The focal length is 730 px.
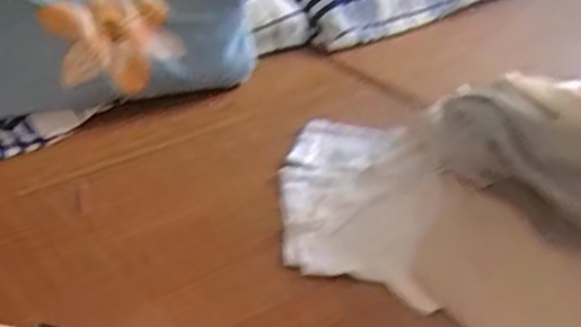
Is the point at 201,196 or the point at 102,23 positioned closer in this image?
the point at 201,196

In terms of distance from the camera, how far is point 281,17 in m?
1.181

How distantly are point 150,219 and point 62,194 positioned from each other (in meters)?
0.115

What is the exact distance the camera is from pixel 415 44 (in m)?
1.267

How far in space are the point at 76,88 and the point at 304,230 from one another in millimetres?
364

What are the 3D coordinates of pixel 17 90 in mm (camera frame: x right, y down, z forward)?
(-366, -100, 940)

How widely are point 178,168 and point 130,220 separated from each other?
112 mm

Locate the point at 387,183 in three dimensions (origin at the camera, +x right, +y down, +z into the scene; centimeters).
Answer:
(11.1, 2.5, 90.1)

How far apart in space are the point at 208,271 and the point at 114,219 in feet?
0.466

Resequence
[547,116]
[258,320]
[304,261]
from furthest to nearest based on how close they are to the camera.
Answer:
[547,116] → [304,261] → [258,320]

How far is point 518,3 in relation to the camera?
140.2cm

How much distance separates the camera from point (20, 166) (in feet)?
2.895

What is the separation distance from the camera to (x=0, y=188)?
0.844m

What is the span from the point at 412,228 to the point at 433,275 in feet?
0.234

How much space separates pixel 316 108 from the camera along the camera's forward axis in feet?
3.436

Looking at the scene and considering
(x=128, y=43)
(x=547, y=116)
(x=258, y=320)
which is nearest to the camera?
(x=258, y=320)

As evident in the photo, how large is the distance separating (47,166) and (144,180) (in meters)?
0.127

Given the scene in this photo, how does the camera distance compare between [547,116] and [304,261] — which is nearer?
[304,261]

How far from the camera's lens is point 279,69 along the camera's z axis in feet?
3.688

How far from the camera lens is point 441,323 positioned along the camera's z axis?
71.9 centimetres

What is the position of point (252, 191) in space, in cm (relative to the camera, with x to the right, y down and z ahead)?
(-4.7, 3.3, 87.5)

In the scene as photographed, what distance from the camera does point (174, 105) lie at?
1015 mm
